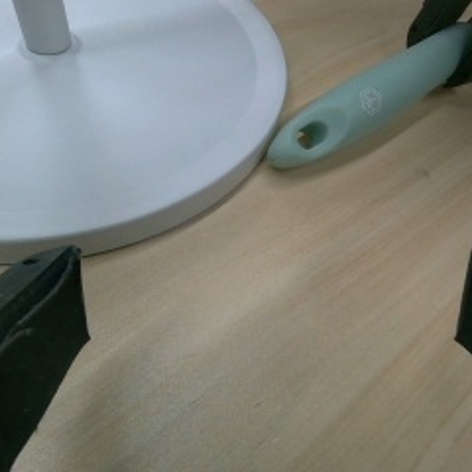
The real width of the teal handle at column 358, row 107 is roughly 21 millimeters.
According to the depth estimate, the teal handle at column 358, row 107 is 165 millimeters from the camera.
